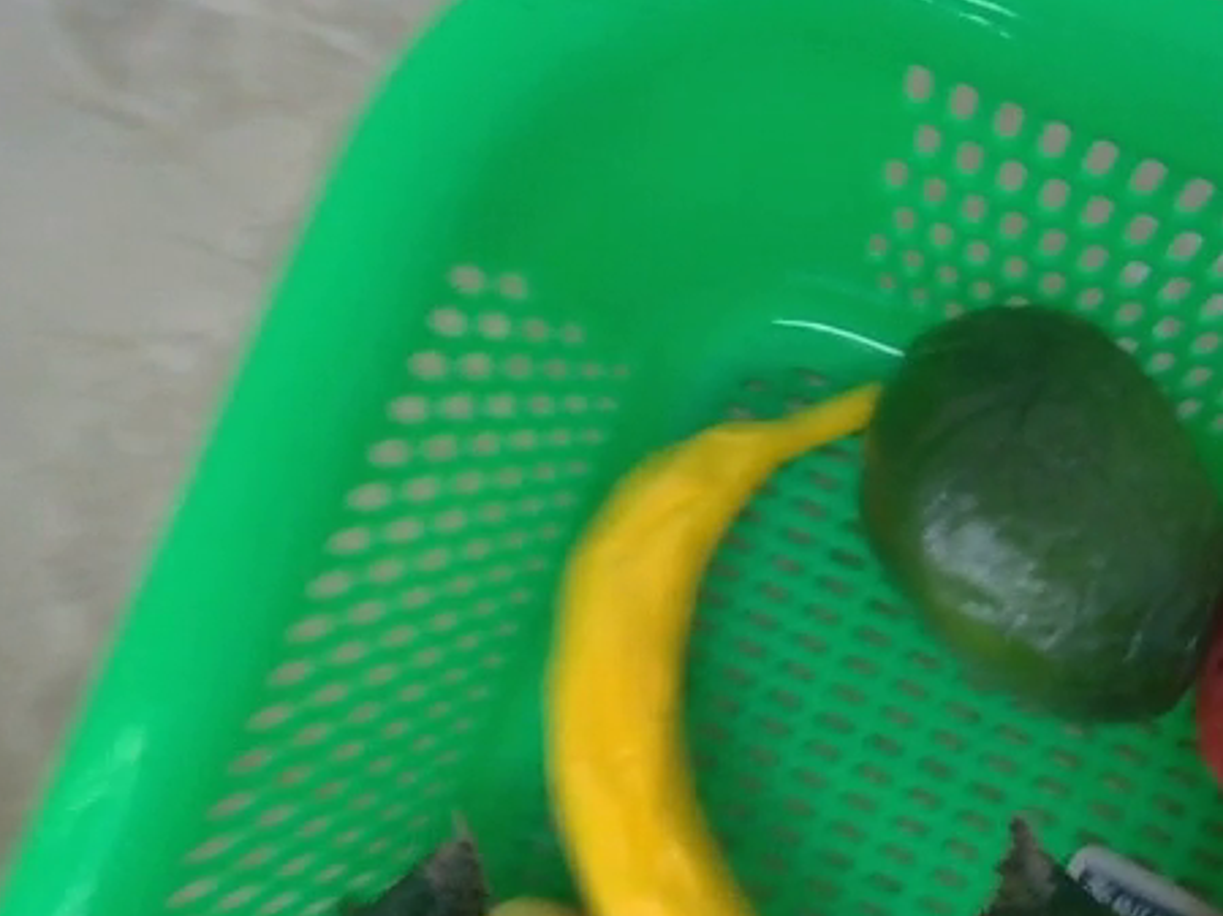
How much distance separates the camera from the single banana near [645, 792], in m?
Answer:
0.197
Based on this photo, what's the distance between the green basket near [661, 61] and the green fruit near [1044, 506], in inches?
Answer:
3.6
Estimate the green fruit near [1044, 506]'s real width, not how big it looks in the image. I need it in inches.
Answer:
2.9
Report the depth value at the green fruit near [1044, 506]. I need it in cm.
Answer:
17.5
